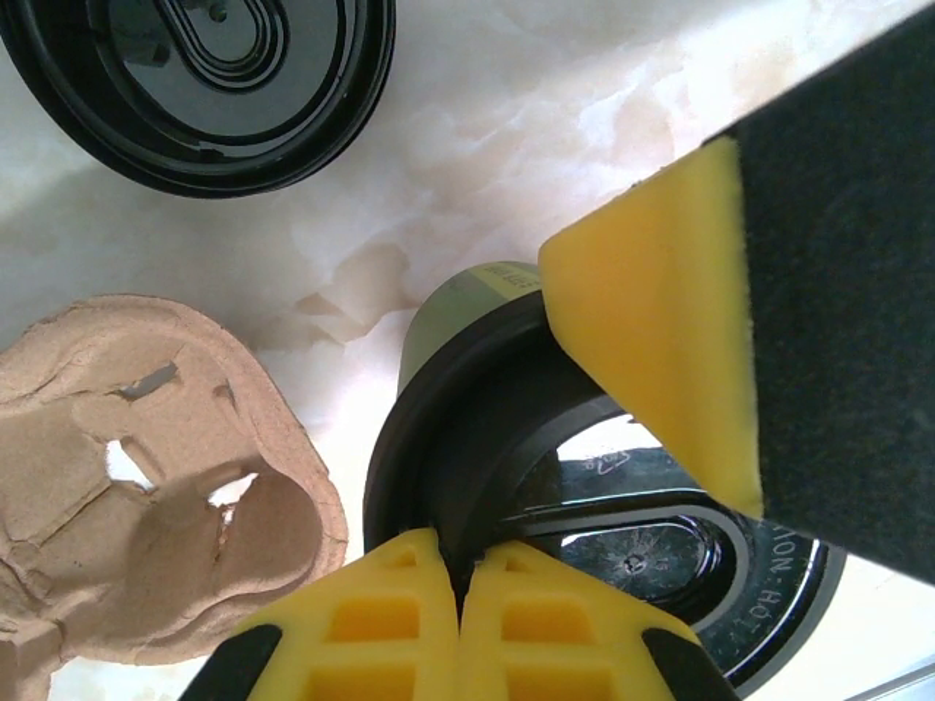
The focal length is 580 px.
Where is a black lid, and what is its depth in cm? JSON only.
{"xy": [202, 98], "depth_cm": 15.1}
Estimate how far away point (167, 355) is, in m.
0.183
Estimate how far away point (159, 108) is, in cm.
15.2
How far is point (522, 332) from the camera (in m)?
0.085
